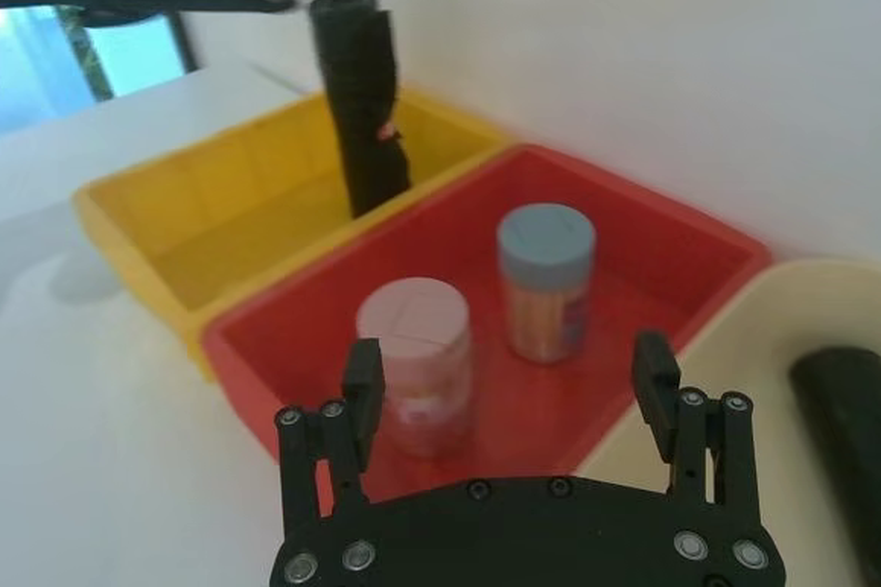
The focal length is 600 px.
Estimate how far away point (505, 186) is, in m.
0.400
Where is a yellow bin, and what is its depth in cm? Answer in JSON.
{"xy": [200, 225], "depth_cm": 46.3}
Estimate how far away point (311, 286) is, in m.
0.328
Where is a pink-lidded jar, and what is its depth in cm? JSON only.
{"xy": [416, 317], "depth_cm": 26.3}
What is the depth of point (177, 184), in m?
0.443
